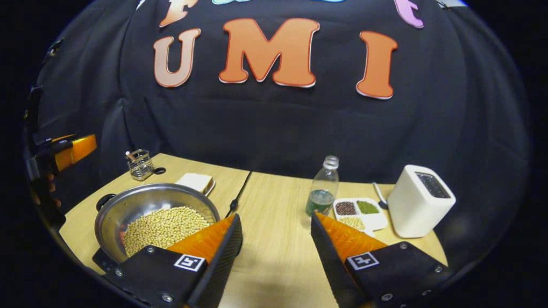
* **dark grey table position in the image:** dark grey table not visible
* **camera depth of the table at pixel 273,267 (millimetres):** 319
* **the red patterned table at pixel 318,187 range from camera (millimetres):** no red patterned table visible
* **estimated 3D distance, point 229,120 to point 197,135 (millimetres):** 185
